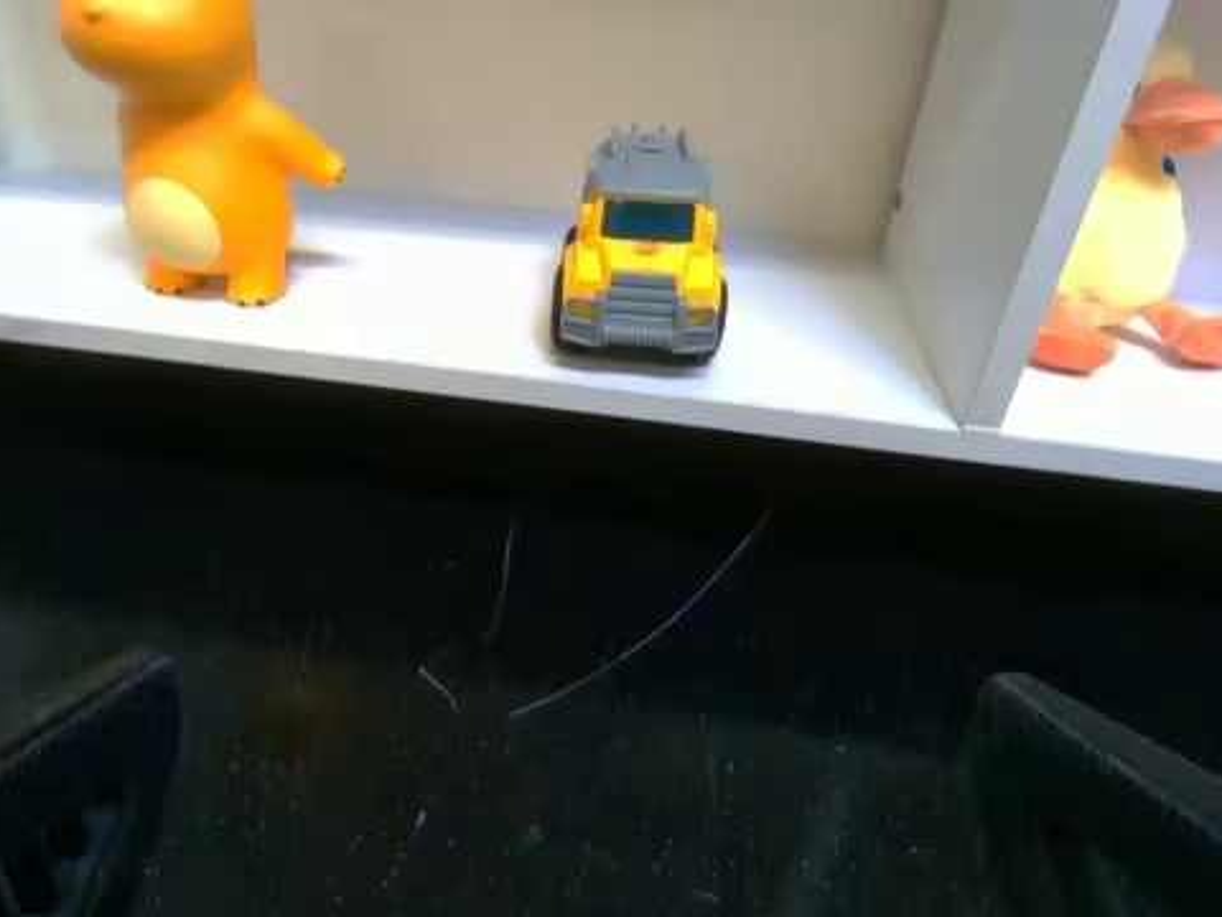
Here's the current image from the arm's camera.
the yellow truck at (x=642, y=243) grasp width (centimeters): 5
depth to the yellow truck at (x=642, y=243) (centimeters): 29
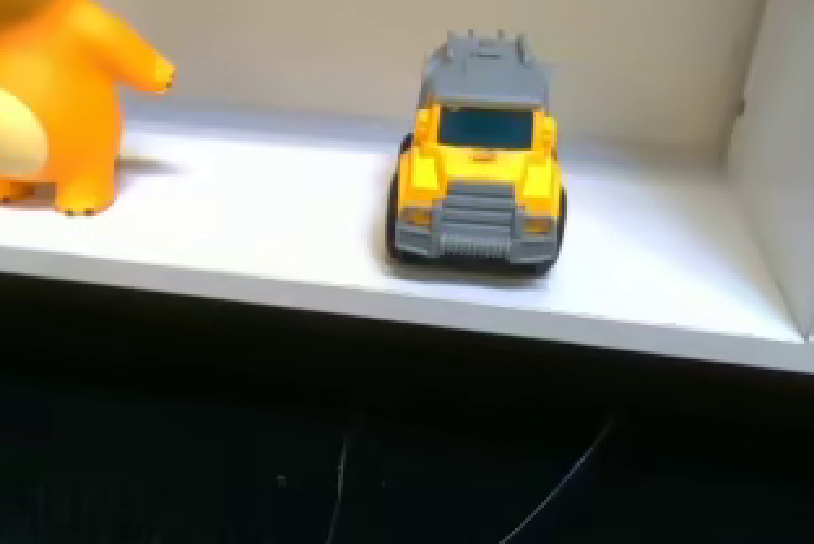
the yellow toy truck at (x=479, y=152) grasp width (centimeters): 5
depth to the yellow toy truck at (x=479, y=152) (centimeters): 29
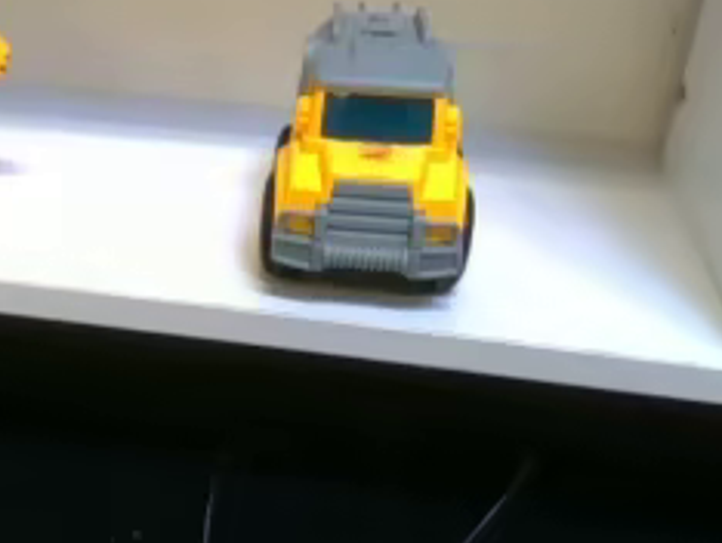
the truck at (x=374, y=146) grasp width (centimeters): 5
depth to the truck at (x=374, y=146) (centimeters): 29
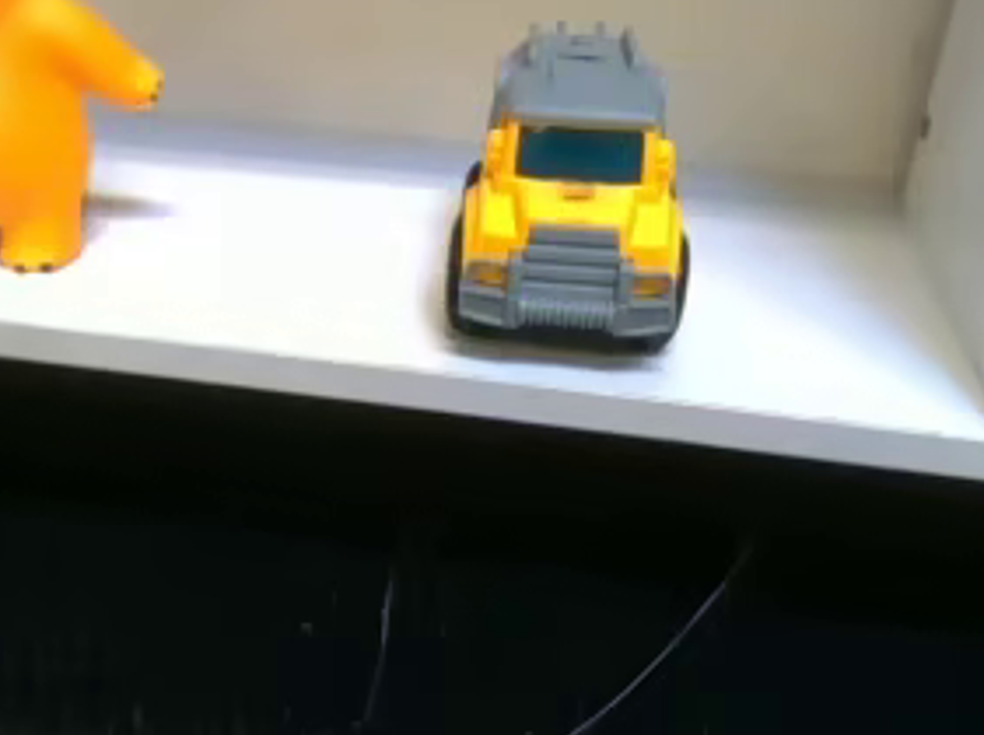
depth to the shelf at (x=201, y=295) (centimeters): 34
